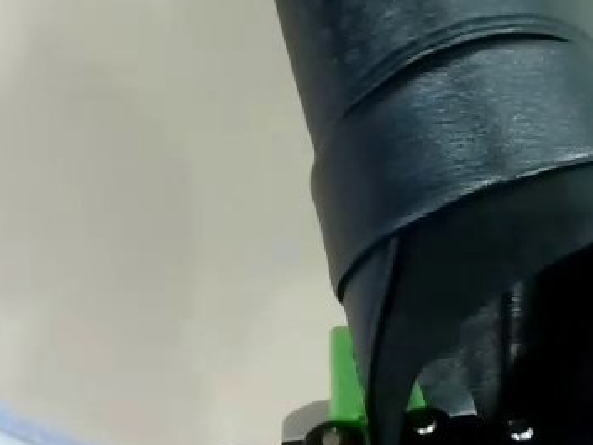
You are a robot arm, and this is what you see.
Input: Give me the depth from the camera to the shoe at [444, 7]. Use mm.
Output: 91
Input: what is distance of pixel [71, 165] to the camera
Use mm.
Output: 291
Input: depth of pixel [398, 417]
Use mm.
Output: 100
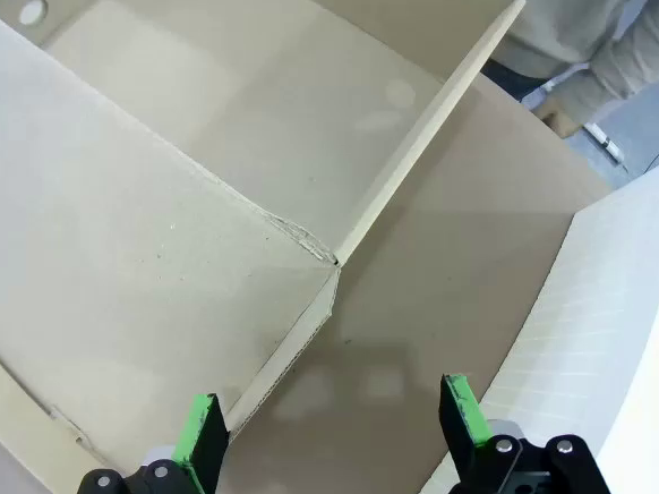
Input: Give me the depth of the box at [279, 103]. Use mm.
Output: 292
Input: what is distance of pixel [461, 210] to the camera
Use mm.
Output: 296
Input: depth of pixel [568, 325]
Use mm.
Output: 223
